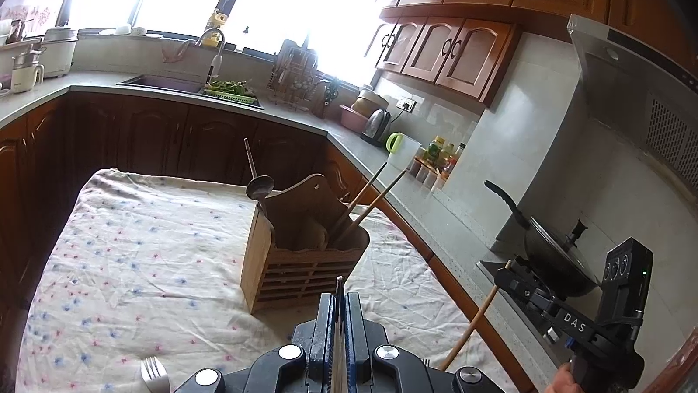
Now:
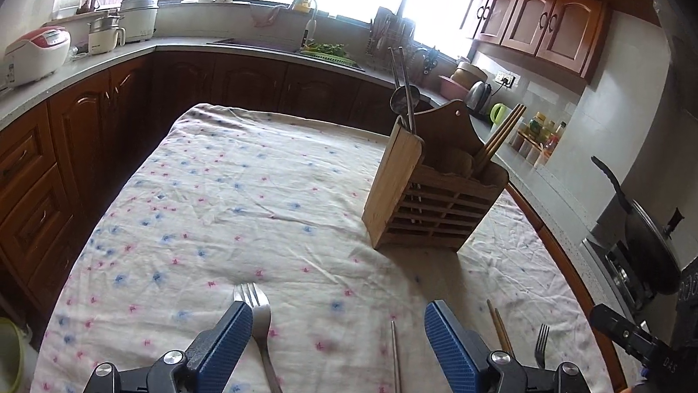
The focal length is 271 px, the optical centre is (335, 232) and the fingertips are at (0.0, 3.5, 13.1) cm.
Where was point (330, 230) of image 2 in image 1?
[211, 302]
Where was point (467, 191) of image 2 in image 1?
[325, 260]
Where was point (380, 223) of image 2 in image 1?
[251, 294]
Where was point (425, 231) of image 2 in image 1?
[293, 295]
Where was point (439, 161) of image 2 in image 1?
[299, 233]
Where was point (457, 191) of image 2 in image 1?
[315, 262]
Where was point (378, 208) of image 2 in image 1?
[248, 281]
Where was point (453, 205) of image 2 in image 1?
[314, 272]
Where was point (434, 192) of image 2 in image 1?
[293, 266]
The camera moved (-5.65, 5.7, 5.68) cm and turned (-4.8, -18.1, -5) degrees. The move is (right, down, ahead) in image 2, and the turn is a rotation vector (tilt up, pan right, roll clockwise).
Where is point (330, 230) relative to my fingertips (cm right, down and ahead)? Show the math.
In image 1: (211, 302)
Lens distortion: too large to triangulate
Depth by eye ≈ 31.4 cm
Right of the camera = (x − centre x) × depth ÷ focal length = (330 − 335) × 31.4 ÷ 271 = -0.6 cm
Down from the camera = (y − centre y) × depth ÷ focal length = (230 − 232) × 31.4 ÷ 271 = -0.2 cm
Offset = (right, down, depth) − fingertips = (-0.6, -0.2, 31.4) − (0.0, 3.5, 13.1) = (-0.6, -3.7, 18.3) cm
Is that point where the fingertips would close? no
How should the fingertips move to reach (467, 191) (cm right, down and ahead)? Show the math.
In image 1: (325, 260)
Lens distortion: too large to triangulate
Depth by eye ≈ 27.9 cm
Right of the camera ≈ 15.0 cm
Down from the camera ≈ -4.6 cm
Offset = (right, down, depth) − fingertips = (15.0, -4.6, 27.9) − (0.0, 3.5, 13.1) = (15.0, -8.1, 14.8) cm
Is that point where the fingertips would close? no
